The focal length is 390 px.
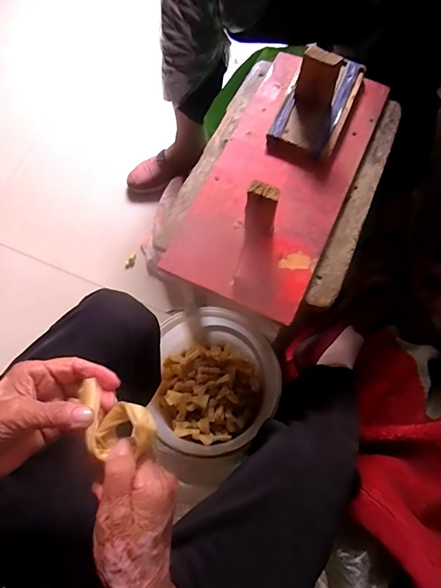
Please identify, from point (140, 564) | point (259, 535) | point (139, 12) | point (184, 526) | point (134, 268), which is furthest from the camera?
point (139, 12)

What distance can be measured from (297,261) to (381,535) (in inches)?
14.97

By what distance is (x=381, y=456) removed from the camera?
606mm

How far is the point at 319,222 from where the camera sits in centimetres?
47.8

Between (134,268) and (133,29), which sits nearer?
(134,268)

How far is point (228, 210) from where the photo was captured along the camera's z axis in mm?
489

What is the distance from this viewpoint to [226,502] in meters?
0.40

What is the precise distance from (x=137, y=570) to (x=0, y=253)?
3.037 feet

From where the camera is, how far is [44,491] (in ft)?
1.31

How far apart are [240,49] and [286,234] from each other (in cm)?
53.8

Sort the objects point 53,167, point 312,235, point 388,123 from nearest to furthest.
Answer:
1. point 312,235
2. point 388,123
3. point 53,167

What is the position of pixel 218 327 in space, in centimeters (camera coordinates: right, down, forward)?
(-0.3, 6.5, 75.3)

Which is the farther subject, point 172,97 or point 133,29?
point 133,29

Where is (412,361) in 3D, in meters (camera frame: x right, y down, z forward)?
(0.342, 0.119, 0.701)

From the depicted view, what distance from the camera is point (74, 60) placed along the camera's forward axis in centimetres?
151.5

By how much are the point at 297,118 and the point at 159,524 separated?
0.48 meters

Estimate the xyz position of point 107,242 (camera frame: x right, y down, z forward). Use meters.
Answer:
(-0.285, -0.130, 0.996)

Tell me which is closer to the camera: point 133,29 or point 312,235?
point 312,235

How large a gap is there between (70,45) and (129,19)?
254 mm

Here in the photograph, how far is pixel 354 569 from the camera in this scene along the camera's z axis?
1.713ft

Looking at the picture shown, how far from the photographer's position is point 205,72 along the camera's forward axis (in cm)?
77.0

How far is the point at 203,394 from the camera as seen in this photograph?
73.6cm

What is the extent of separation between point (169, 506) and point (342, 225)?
37.3cm
